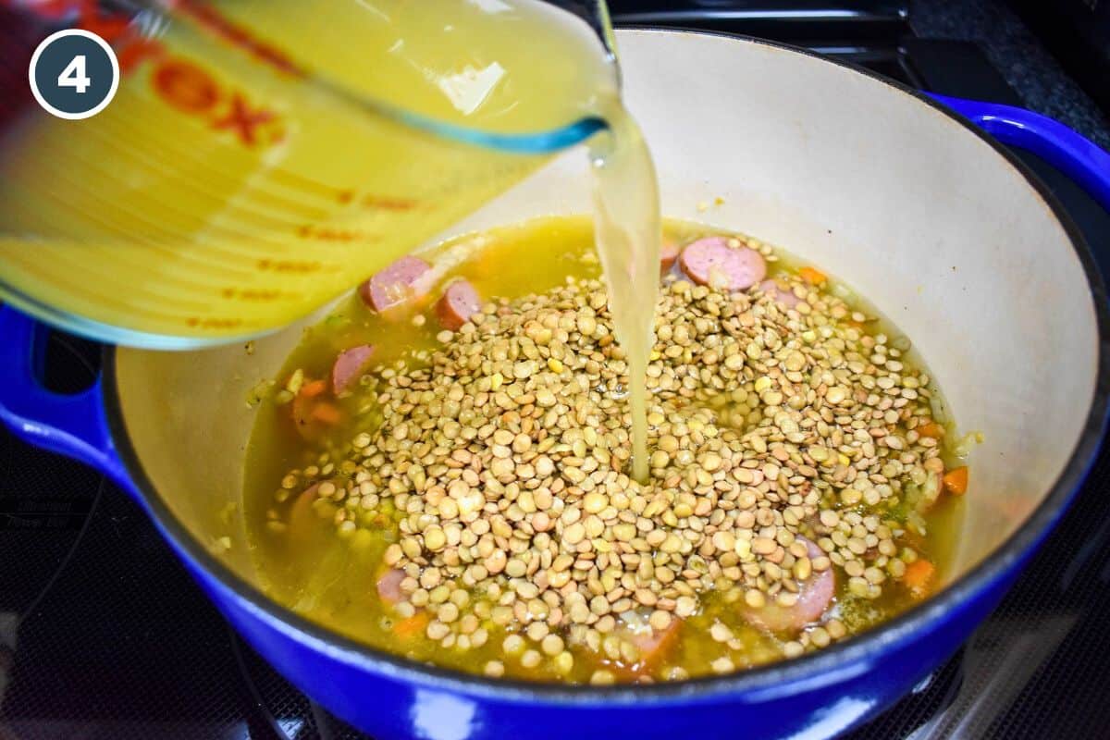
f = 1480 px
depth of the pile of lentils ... 40.6 centimetres.
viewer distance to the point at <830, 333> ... 46.8 centimetres.
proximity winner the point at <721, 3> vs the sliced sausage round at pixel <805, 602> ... The sliced sausage round at pixel <805, 602>.
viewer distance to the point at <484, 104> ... 33.6 centimetres.
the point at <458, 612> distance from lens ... 39.0 centimetres.
